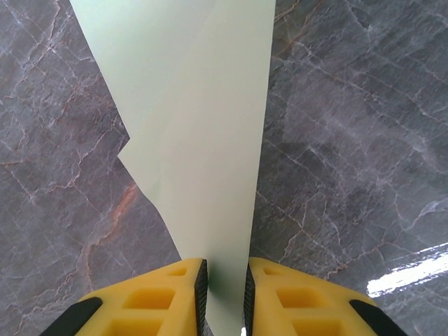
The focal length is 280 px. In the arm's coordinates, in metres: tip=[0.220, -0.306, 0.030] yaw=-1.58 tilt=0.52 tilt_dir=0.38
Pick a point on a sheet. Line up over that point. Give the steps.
Sheet: pixel (204, 140)
Spot straight below the gripper: (230, 261)
Error right in the image ≈ -0.012 m
Error up in the image ≈ 0.047 m
Image right, in the arm's axes = (cos(yaw), sin(yaw)) = (cos(-1.58), sin(-1.58)) = (-0.009, -1.000)
Image up, in the arm's axes = (-sin(yaw), cos(yaw)) = (1.000, -0.009)
Move = error right · image right + error up · image up = -0.012 · (-0.009, -1.000) + 0.047 · (1.000, -0.009) = (0.047, 0.012) m
Target = tip + move = (0.220, -0.306) + (0.047, 0.012) = (0.267, -0.294) m
Length of the move = √(0.047² + 0.012²) = 0.049 m
Lined up before moving (within 0.02 m)? 0.049 ≥ 0.02, so no
